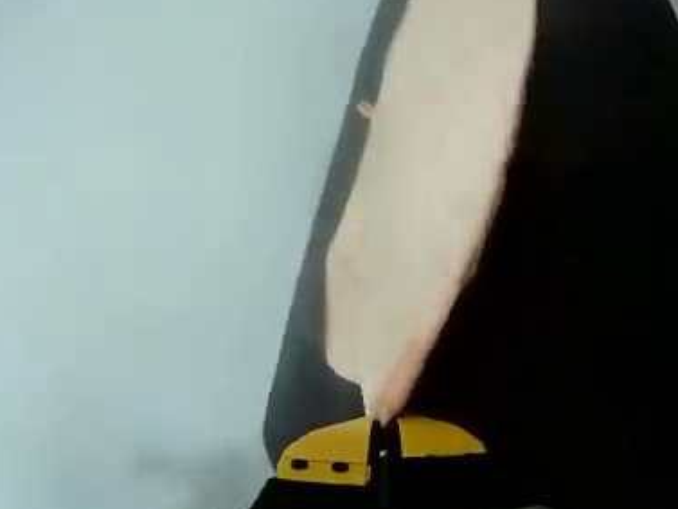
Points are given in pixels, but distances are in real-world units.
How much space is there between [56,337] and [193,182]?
41.6cm

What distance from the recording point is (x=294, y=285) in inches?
29.40

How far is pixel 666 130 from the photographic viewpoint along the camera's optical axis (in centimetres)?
10.5

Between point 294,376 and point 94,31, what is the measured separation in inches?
34.21

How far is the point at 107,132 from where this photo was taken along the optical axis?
64.4 cm

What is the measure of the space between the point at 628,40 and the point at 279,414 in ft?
2.13

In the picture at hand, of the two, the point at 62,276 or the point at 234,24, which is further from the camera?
the point at 234,24

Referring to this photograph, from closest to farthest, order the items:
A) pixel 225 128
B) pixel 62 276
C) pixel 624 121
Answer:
1. pixel 624 121
2. pixel 62 276
3. pixel 225 128

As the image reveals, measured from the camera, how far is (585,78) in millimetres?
158

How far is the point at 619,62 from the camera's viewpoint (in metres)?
0.13

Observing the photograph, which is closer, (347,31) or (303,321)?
(303,321)

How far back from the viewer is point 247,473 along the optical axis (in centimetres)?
66.5

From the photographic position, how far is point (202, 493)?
627 millimetres

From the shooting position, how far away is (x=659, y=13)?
106 mm

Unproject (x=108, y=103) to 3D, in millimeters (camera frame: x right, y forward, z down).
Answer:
(-490, 648, -311)

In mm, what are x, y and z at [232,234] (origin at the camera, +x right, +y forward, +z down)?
(-205, 717, -38)

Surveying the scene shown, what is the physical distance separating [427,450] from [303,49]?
2.973ft
